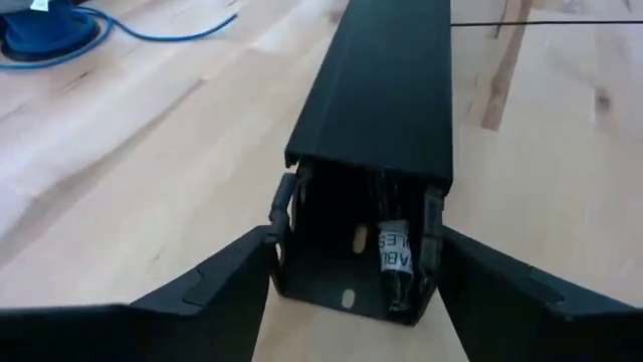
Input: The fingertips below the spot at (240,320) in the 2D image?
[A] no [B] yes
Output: A
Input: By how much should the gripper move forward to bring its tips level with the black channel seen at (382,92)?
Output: 0.023 m.
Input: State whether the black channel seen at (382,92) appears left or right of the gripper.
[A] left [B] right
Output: B
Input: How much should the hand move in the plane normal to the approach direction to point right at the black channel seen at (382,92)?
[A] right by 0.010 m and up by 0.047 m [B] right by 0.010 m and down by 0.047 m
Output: A
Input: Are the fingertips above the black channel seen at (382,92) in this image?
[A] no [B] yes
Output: A
